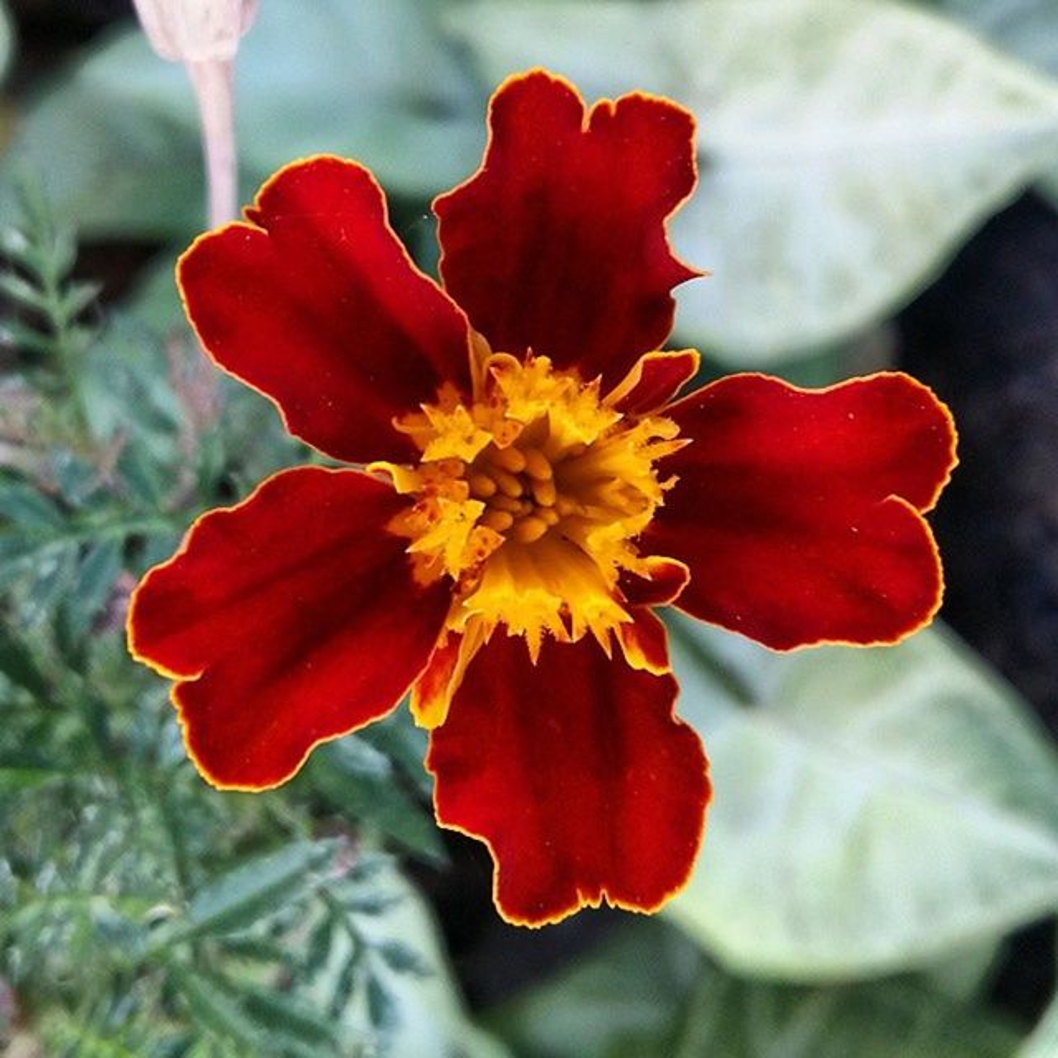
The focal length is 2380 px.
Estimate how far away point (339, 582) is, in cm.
11.4
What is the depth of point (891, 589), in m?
0.116
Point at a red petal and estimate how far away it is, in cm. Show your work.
Pixel: (285, 624)
Edge pixels: (189, 749), (387, 488)
Apparent span = sqrt((387 - 189)^2 + (749 - 488)^2) = 328 px
Actual span: about 1.5 cm
Depth = focal length * actual span / apparent span = 2380 * 1.5 / 328 = 10.9 cm
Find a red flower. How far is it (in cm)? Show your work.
Pixel: (519, 501)
Edge pixels: (354, 164), (685, 878)
Apparent span = sqrt((685 - 354)^2 + (878 - 164)^2) = 787 px
Actual span: about 3.8 cm
Depth = focal length * actual span / apparent span = 2380 * 3.8 / 787 = 11.5 cm
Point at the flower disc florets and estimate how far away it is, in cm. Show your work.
Pixel: (531, 500)
Edge pixels: (528, 357), (534, 655)
Apparent span = sqrt((534 - 528)^2 + (655 - 357)^2) = 298 px
Actual span: about 1.5 cm
Depth = focal length * actual span / apparent span = 2380 * 1.5 / 298 = 12.0 cm
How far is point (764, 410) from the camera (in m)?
0.118
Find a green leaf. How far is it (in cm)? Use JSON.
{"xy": [248, 891], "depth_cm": 12.3}
